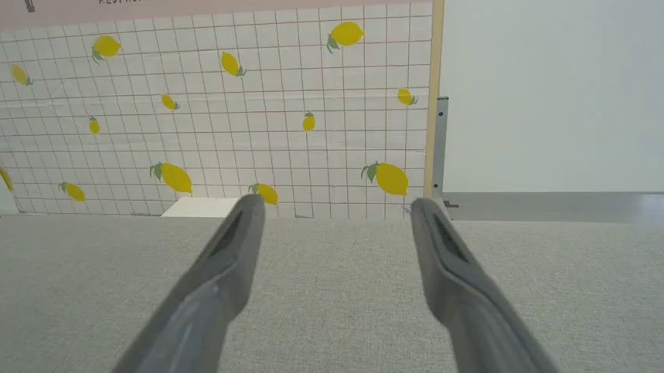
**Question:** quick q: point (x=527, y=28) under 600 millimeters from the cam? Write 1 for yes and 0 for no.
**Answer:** 0

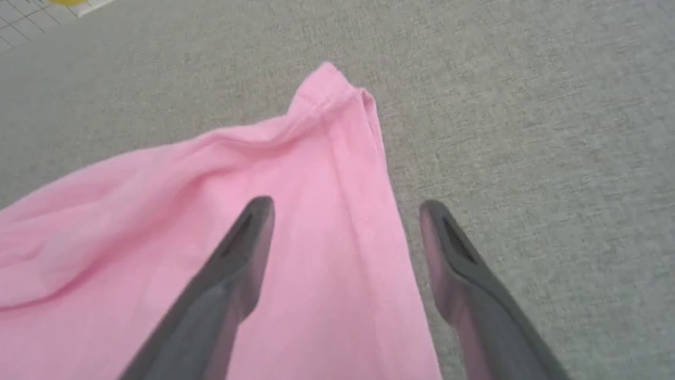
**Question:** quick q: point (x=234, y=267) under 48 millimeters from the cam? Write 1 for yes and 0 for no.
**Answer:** 0

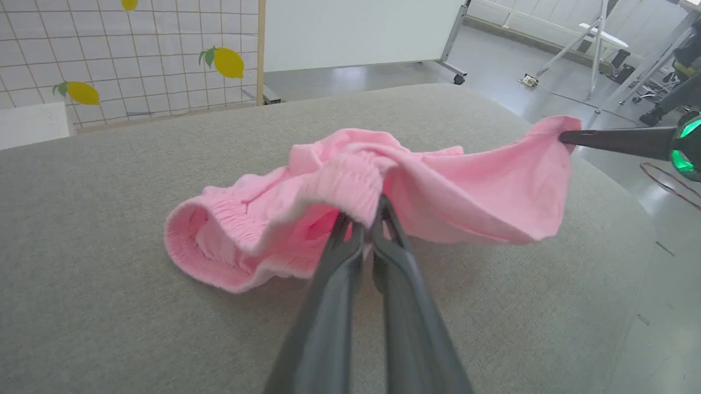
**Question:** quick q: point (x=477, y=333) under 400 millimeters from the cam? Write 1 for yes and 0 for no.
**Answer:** 1

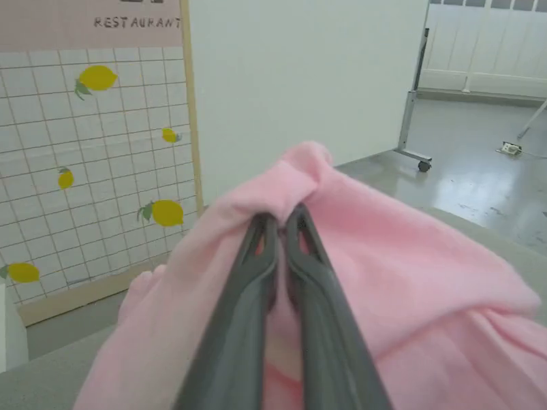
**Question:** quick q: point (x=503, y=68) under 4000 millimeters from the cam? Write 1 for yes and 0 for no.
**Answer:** 1

